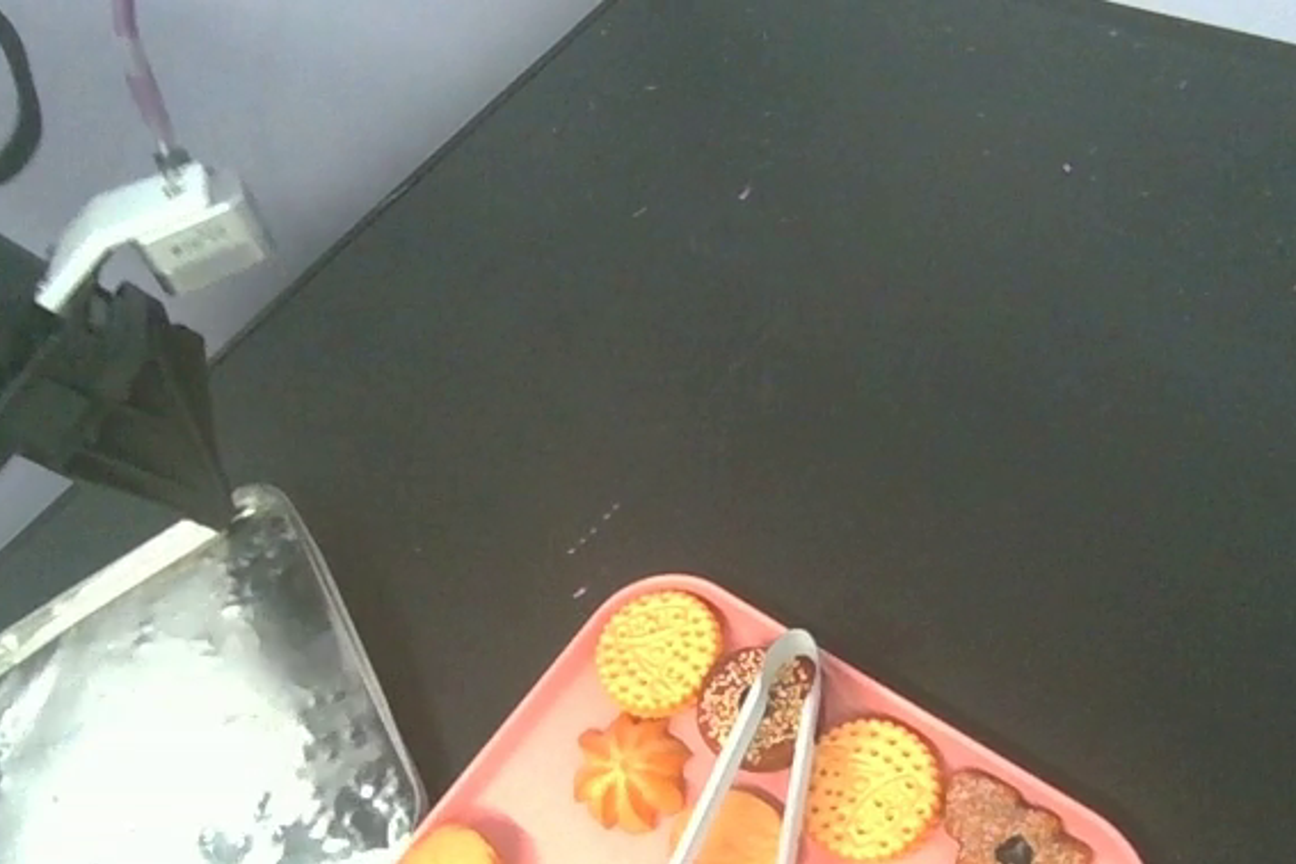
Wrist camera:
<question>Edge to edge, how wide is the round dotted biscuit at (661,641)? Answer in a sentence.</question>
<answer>A grasp on the round dotted biscuit at (661,641) requires a jaw opening of about 47 millimeters.</answer>
